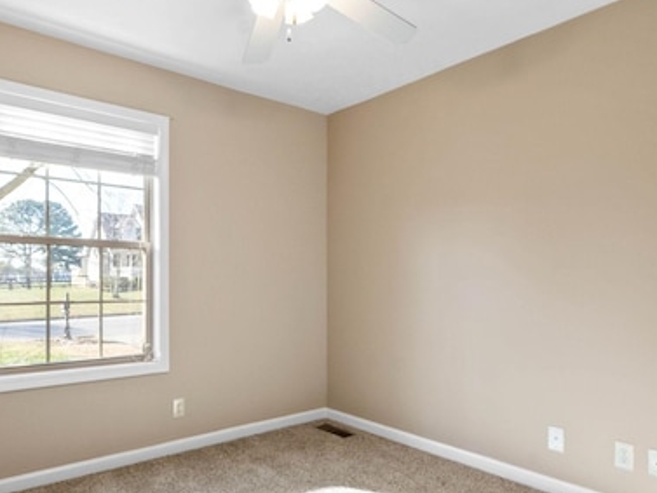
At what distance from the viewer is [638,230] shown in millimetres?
2648

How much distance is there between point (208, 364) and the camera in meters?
3.63

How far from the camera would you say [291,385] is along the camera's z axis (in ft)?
13.5

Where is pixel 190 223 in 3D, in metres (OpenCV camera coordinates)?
(-0.97, -0.15, 3.60)

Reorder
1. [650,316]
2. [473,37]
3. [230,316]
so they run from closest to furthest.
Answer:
[650,316]
[473,37]
[230,316]

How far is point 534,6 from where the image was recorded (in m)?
2.80

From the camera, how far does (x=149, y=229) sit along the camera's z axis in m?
3.48

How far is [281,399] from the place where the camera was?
4037 mm

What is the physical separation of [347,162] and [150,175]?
5.23 ft

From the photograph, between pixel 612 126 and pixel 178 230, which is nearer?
pixel 612 126

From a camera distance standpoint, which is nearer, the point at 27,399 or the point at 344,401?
the point at 27,399

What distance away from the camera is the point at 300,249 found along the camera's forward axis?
423 cm

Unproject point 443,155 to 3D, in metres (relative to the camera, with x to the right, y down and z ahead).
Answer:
(0.77, -0.60, 3.57)

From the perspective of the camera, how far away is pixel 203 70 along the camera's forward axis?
3564mm

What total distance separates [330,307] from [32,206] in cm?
236

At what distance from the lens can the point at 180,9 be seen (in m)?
2.77

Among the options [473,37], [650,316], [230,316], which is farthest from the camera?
[230,316]

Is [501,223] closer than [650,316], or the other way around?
[650,316]

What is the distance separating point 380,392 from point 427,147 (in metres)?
1.84

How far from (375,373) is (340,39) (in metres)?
2.37

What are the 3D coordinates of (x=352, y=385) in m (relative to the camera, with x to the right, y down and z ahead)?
(0.19, 1.13, 4.12)

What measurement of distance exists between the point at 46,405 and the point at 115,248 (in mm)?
1039

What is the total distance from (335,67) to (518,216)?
1.53m
